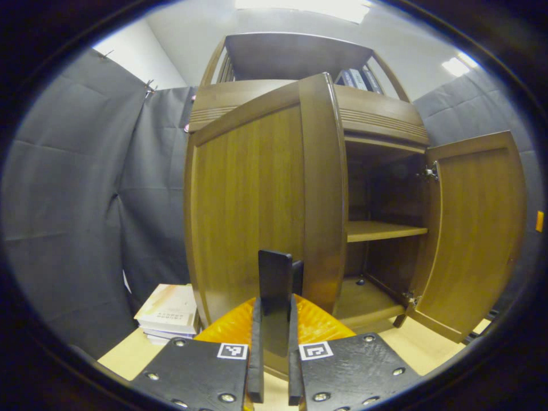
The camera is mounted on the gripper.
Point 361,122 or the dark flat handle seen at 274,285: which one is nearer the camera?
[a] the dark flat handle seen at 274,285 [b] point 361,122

[a] the dark flat handle seen at 274,285

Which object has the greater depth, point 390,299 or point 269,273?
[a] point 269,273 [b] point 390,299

[b] point 390,299

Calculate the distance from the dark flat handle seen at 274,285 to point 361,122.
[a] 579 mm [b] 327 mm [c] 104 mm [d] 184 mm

[b] 327 mm

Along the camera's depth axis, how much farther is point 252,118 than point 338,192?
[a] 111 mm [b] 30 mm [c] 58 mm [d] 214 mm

[c] 58 mm

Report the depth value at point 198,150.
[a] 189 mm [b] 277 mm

[b] 277 mm

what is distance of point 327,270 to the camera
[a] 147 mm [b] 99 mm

[a] 147 mm

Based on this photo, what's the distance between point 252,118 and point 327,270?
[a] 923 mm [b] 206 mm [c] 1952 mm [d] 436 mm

[b] 206 mm

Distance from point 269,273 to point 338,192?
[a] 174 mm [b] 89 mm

[b] 89 mm

